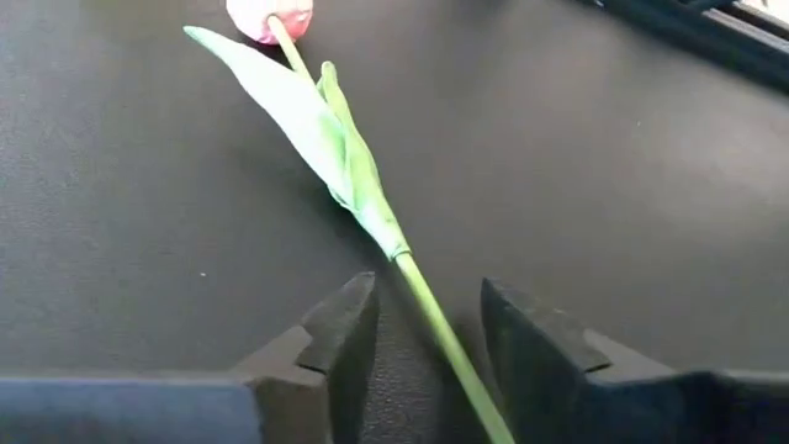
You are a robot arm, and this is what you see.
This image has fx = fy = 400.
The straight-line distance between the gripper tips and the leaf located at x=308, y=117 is 6 centimetres.
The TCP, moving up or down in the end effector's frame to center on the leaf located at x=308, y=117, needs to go 5 centimetres up.
